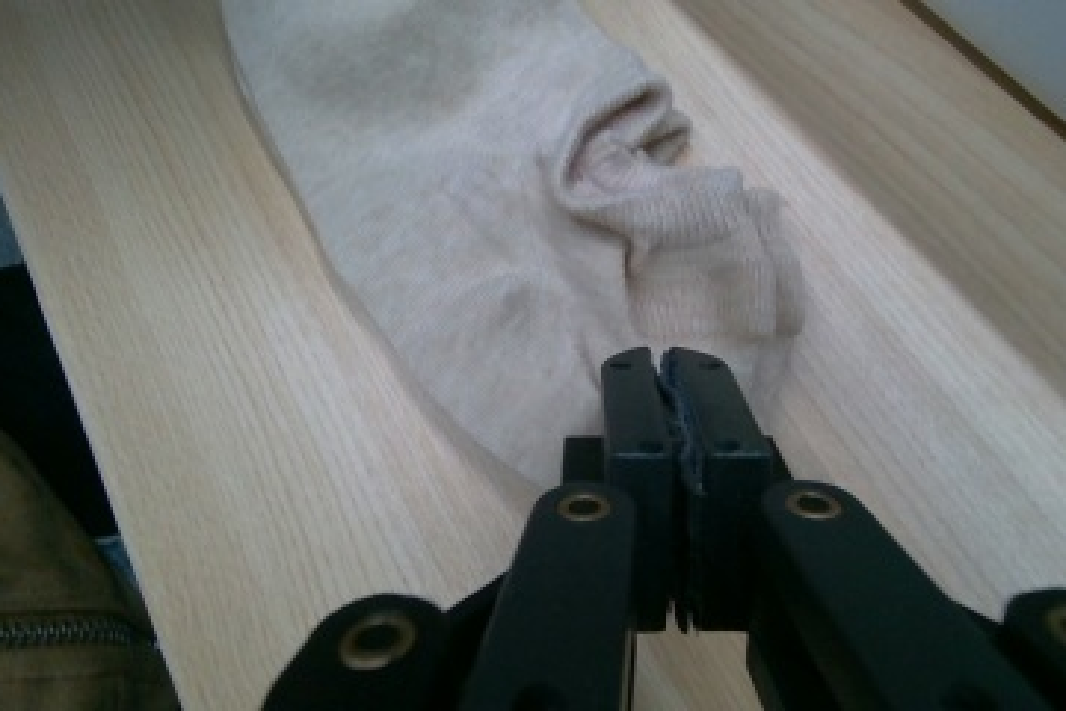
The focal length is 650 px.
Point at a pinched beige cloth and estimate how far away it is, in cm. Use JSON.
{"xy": [534, 250], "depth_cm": 13.2}
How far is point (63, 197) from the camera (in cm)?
16.7
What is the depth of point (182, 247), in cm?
15.8
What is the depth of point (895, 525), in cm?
12.2
